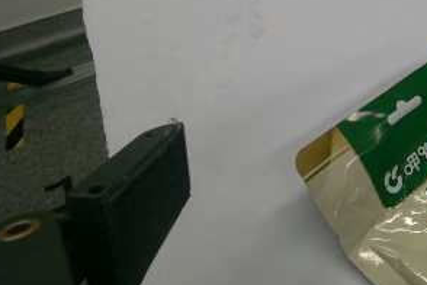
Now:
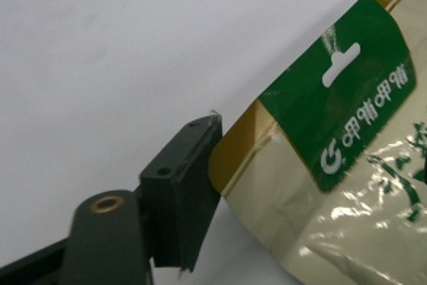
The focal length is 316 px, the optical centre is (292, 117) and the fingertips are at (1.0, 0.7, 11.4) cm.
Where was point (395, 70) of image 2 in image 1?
out of view
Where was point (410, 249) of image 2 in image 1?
out of view
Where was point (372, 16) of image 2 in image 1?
out of view
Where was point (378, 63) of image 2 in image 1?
out of view
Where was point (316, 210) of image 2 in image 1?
[378, 220]
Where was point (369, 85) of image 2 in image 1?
out of view
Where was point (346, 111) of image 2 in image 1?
[408, 146]
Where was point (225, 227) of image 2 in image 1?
[303, 205]
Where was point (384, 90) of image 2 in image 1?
out of view
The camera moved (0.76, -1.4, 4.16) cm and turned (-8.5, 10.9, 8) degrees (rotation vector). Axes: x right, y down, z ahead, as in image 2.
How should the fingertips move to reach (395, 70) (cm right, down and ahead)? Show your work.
Match in image 1: out of view, so can't triangulate
Depth ≈ 13.4 cm
Right of the camera = (x − centre x) × depth / focal length = (395 − 292) × 13.4 / 316 = 4.4 cm
Down from the camera = (y − centre y) × depth / focal length = (70 − 117) × 13.4 / 316 = -2.0 cm
From the fingertips = (right, down, depth) − fingertips = (4.4, -2.0, 13.4) − (1.0, 0.7, 11.4) = (3.4, -2.7, 2.0) cm
Would the fingertips close on that exact spot? no
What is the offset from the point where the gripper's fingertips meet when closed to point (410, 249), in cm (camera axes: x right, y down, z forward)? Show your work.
Match in image 1: out of view, so can't triangulate
Depth ≈ 11.9 cm
Right of the camera = (x − centre x) × depth / focal length = (410 − 292) × 11.9 / 316 = 4.4 cm
Down from the camera = (y − centre y) × depth / focal length = (249 − 117) × 11.9 / 316 = 5.0 cm
From the fingertips = (right, down, depth) − fingertips = (4.4, 5.0, 11.9) − (1.0, 0.7, 11.4) = (3.4, 4.3, 0.5) cm
Would the fingertips close on that exact spot? no
